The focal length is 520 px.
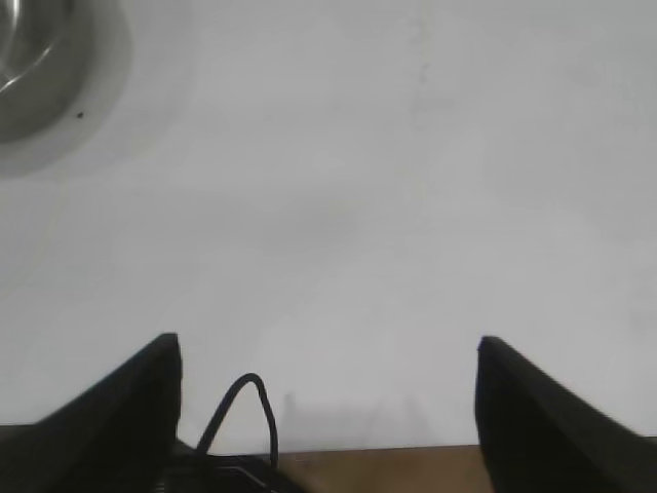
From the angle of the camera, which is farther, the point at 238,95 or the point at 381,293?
the point at 238,95

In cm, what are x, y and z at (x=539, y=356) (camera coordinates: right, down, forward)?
(12.9, 7.6, 32.9)

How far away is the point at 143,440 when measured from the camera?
0.099 m

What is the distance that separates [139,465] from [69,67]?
1.389 feet

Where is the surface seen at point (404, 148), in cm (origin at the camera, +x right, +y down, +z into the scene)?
(5.8, -6.9, 41.7)

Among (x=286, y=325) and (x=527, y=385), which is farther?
(x=286, y=325)

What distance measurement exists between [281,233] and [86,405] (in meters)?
0.292

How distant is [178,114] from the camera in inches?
17.20

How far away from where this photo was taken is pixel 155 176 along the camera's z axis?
15.97 inches

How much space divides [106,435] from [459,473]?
0.257 meters

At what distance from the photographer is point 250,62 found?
0.466m

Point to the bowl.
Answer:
(36, 61)

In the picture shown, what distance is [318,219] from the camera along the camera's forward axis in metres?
0.385

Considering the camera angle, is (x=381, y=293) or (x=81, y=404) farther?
(x=381, y=293)

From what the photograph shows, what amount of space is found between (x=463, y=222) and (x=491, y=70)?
15.9 centimetres

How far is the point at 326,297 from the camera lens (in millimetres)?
353

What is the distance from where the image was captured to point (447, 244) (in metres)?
0.373

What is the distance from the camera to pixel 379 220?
38.4cm
